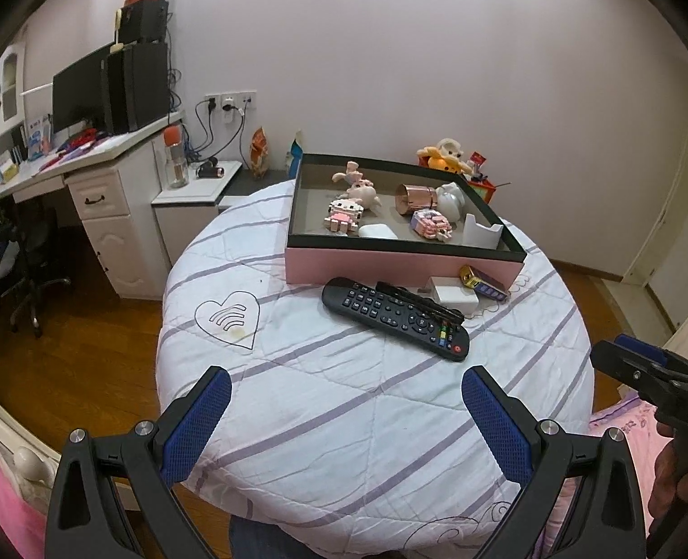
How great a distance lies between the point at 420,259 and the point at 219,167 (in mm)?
1181

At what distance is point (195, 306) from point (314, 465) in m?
0.182

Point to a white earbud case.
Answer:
(378, 230)

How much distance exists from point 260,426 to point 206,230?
270 mm

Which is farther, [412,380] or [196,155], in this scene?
[196,155]

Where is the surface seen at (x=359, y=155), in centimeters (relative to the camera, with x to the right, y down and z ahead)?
(7.3, -58.6, 122.1)

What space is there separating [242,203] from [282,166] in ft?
3.128

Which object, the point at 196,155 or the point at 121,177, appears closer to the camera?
the point at 121,177

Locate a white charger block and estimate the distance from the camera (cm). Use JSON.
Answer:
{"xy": [455, 297], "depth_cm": 27.7}

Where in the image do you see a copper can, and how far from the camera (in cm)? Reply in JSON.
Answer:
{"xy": [414, 199], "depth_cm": 38.8}

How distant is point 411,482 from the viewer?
156 mm

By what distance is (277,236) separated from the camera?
34.0 cm

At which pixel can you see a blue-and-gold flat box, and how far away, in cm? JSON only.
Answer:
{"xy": [484, 280], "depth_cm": 28.6}

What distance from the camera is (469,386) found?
0.327 feet

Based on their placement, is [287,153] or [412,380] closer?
[412,380]

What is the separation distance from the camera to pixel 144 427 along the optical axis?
6.0 cm

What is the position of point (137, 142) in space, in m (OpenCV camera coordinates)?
(-0.742, -0.502, 0.703)

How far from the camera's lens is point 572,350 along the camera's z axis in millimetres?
257

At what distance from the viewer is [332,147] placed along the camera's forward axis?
1189mm

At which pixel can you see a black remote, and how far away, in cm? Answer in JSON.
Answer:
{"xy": [394, 317], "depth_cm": 25.6}

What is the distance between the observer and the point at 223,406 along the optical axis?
0.098m

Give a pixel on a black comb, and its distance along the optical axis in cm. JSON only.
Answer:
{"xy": [419, 300], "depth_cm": 27.0}

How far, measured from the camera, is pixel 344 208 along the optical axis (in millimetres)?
354
